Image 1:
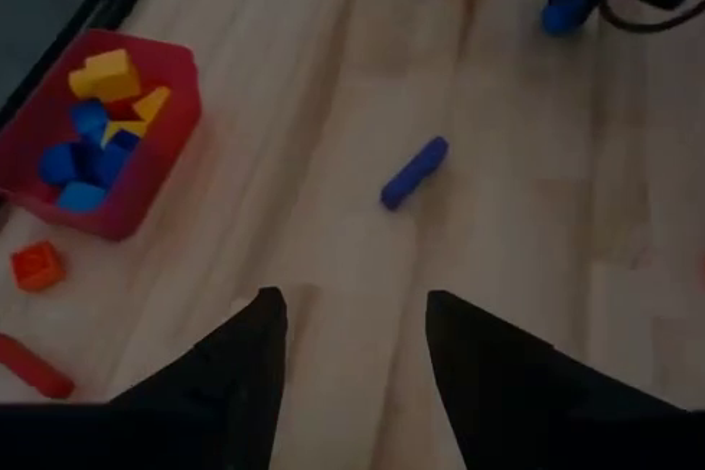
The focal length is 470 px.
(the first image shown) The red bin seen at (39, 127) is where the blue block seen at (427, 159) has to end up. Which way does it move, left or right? left
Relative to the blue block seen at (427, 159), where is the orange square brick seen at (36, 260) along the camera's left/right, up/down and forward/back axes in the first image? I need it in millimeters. 334 millimetres left, then 88 millimetres down, then 18 millimetres back
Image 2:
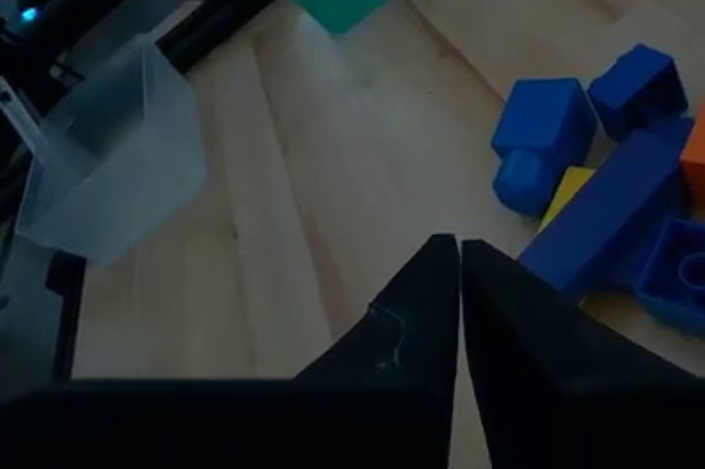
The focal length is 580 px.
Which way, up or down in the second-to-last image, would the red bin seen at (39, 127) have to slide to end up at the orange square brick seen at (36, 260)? down
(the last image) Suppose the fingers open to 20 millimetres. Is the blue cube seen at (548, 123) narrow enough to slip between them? no
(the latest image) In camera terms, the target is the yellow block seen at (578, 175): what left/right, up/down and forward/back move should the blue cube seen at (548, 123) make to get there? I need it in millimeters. 11 millimetres right, then 22 millimetres down, then 8 millimetres back
